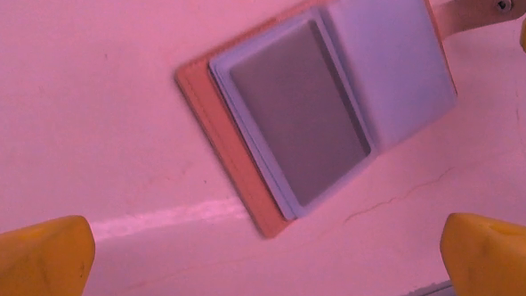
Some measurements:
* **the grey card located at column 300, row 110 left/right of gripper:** right
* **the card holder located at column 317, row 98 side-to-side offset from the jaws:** right: 28 mm
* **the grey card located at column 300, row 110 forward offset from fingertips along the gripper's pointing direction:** 92 mm
